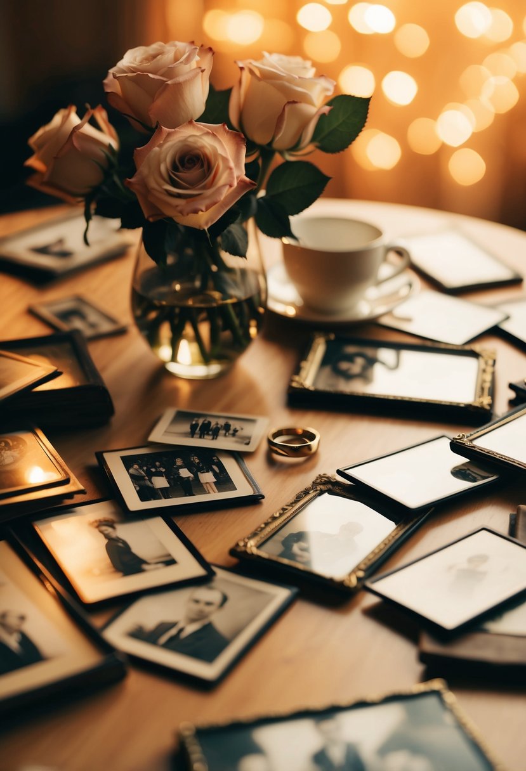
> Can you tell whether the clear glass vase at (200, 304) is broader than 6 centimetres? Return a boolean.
True
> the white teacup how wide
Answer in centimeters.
10.5 centimetres.
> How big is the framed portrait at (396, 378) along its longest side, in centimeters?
15.5 centimetres.
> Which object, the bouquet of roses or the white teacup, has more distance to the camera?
The white teacup.
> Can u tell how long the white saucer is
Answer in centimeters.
13.5 centimetres.
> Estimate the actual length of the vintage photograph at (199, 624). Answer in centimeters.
11.0 centimetres.
